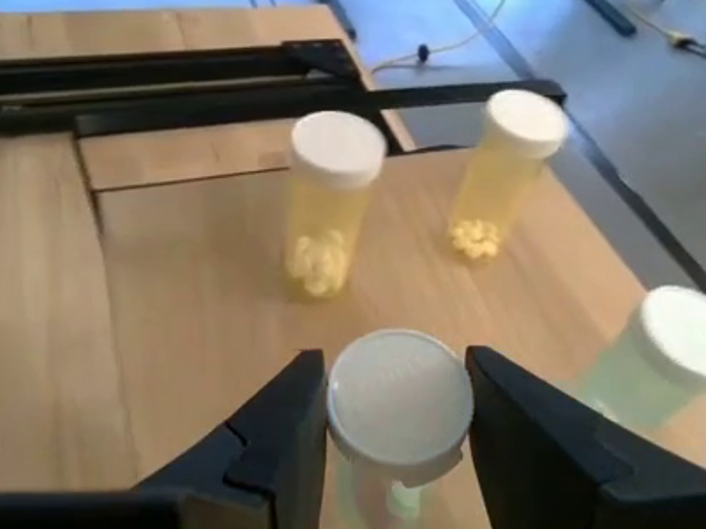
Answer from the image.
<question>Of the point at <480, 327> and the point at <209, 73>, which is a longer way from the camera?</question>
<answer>The point at <209, 73></answer>
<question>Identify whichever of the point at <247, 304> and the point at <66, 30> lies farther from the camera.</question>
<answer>The point at <66, 30></answer>
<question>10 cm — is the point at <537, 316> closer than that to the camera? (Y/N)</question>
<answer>N</answer>
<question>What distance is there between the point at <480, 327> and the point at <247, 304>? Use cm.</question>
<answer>8.1 cm</answer>
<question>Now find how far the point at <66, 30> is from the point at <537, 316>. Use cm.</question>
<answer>51.9 cm</answer>
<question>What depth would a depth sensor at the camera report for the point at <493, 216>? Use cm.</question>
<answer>20.9 cm</answer>
